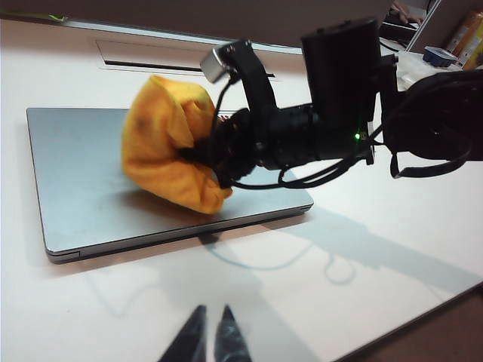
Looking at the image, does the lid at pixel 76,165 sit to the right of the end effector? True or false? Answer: false
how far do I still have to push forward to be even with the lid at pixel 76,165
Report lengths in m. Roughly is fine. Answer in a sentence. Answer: The fingertips would come level with the lid at pixel 76,165 after a forward move of 0.29 metres.
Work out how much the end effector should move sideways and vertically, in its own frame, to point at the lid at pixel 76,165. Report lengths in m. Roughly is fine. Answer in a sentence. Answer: It's 0.19 metres left and 0.09 metres down in the gripper's frame.
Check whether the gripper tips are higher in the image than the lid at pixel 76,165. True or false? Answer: False.
